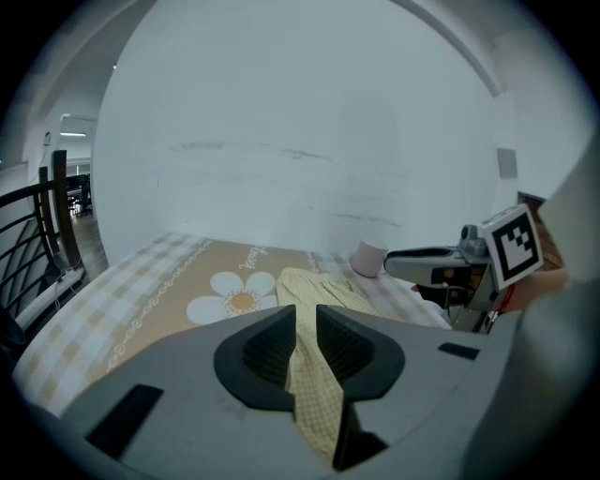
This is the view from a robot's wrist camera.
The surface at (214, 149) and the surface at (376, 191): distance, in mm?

502 millimetres

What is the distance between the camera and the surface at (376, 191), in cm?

41.0 centimetres

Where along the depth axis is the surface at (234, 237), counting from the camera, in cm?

41.8 centimetres

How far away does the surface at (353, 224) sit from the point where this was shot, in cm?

44.2 centimetres

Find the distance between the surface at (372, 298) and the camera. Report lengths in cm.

28.9 centimetres

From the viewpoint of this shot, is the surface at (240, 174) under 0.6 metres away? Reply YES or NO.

YES

